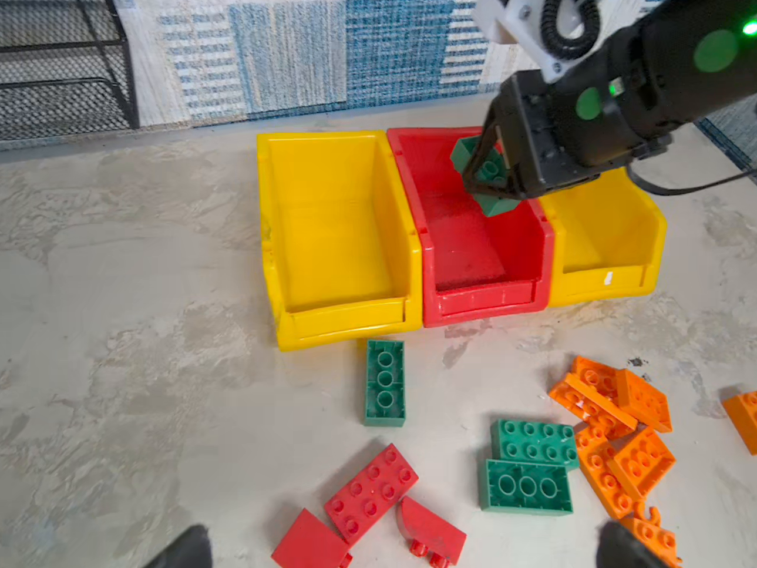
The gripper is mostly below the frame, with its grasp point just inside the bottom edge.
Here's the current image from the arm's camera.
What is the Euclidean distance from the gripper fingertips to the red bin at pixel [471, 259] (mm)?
344
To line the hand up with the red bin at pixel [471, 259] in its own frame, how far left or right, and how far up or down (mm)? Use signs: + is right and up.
76, -50
